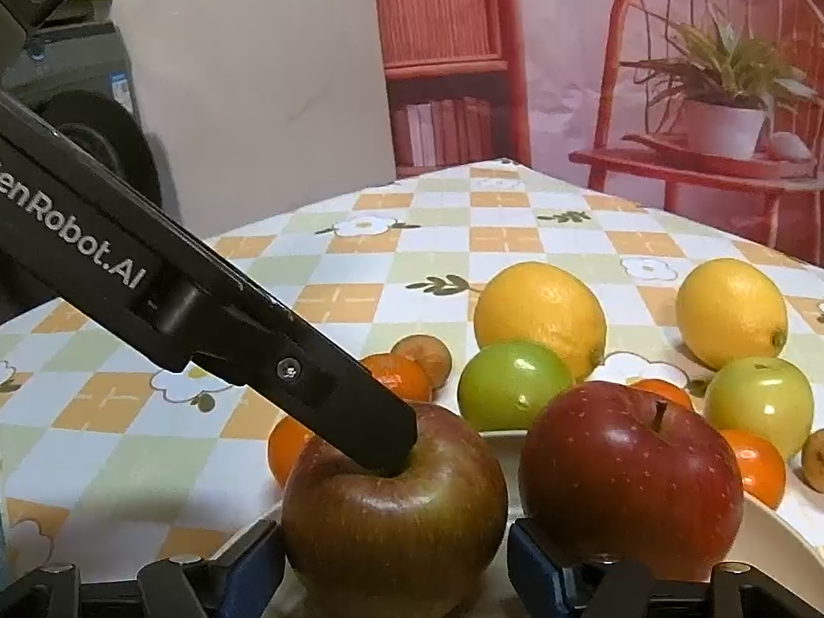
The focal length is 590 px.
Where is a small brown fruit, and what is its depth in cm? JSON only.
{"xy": [421, 348], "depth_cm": 27.0}
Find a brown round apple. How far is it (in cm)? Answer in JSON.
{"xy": [390, 552], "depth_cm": 12.3}
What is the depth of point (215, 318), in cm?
9.5
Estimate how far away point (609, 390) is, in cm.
16.1
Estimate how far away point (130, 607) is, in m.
0.086
